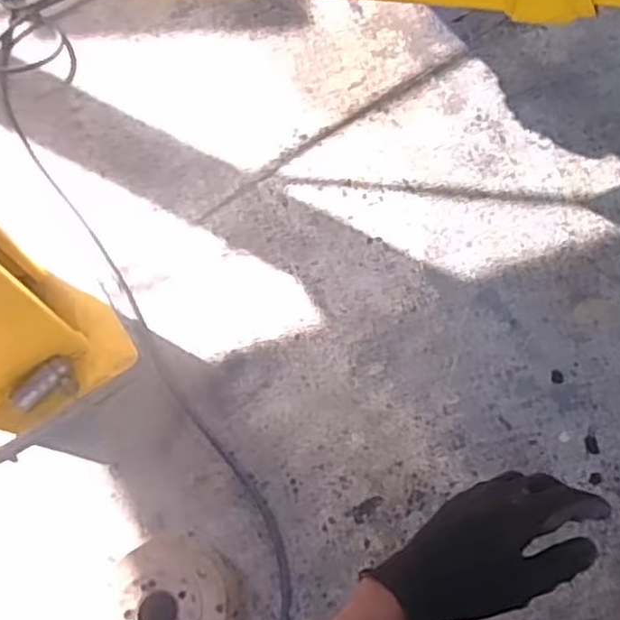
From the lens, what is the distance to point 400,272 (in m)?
1.678

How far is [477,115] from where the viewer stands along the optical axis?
71.86 inches

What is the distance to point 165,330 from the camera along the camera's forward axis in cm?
167.8

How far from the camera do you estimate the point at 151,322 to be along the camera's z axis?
168.7 cm

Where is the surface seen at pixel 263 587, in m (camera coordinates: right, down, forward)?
(-0.088, 0.571, 1.446)

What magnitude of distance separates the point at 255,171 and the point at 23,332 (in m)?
0.679

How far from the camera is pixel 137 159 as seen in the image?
1878 millimetres

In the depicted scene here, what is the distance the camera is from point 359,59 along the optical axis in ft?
6.397

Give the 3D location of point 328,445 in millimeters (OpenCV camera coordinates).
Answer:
(46, 301, 1542)

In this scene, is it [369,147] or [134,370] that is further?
[369,147]

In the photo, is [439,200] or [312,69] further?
[312,69]

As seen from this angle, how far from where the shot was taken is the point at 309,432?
5.128 ft

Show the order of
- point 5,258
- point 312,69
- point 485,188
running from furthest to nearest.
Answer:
point 312,69 → point 485,188 → point 5,258

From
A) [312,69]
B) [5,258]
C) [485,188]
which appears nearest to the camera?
[5,258]

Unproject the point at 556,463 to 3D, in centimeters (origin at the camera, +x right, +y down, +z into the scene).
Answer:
(54.4, 33.8, 145.3)

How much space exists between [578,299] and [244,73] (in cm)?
111.4

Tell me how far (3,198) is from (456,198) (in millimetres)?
1149

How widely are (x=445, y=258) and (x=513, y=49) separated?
0.730m

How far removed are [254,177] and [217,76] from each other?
0.353m

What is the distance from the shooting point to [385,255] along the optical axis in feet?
5.574

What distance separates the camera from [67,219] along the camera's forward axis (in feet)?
5.921

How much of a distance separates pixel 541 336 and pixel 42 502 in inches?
46.24

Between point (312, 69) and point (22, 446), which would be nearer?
point (22, 446)
